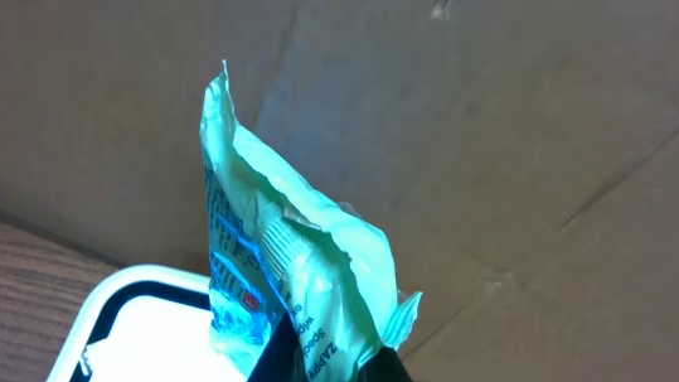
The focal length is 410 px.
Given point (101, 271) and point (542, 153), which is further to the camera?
point (101, 271)

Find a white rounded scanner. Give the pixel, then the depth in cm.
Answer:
[137,337], 15.4 cm

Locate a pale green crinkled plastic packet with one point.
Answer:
(277, 262)

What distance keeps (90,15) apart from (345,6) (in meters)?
0.105

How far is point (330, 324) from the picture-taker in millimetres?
74

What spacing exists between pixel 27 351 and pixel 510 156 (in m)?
0.252

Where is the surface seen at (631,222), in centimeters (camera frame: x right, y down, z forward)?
(12.3, 1.3, 17.1)

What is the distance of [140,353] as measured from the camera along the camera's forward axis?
0.152 m

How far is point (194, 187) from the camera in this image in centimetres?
20.9

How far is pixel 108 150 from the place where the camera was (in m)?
0.205

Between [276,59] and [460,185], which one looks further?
[460,185]

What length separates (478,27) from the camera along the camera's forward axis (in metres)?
0.134

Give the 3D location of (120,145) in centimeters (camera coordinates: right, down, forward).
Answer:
(-11.0, -2.3, 20.2)

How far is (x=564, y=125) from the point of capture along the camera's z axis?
149mm

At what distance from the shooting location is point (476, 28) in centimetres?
13.4

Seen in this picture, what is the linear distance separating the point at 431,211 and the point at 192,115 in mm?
116

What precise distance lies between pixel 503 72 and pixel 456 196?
58 mm

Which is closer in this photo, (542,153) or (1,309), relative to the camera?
(542,153)

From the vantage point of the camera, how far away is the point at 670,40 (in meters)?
0.125
